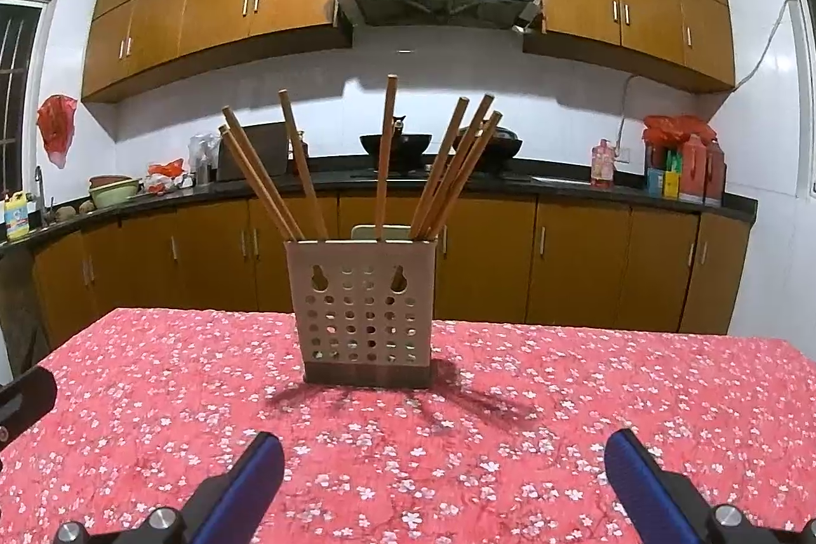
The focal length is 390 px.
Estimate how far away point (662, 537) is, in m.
0.07
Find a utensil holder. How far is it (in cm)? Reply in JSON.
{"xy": [360, 296], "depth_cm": 33.6}
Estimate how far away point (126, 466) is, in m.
0.23
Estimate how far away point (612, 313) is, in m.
1.63
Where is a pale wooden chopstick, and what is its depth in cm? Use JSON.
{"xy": [445, 150], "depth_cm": 25.5}
